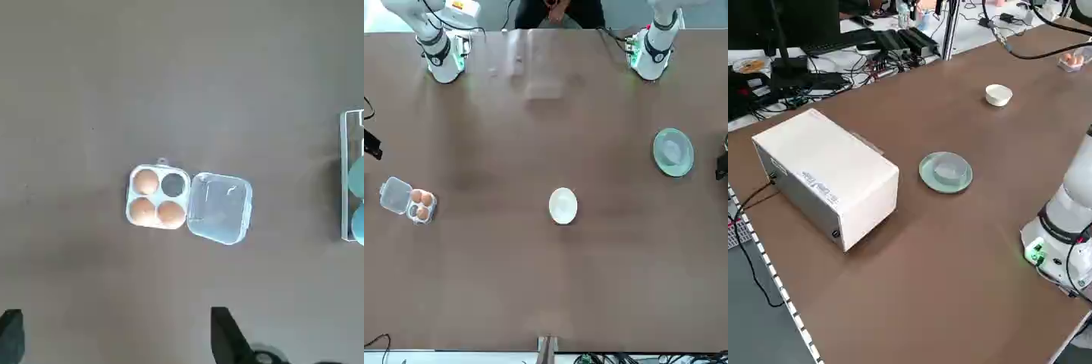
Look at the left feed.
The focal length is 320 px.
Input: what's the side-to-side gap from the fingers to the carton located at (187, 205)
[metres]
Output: Right: 0.091 m
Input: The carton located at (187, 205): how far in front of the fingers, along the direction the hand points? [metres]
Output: 0.380 m
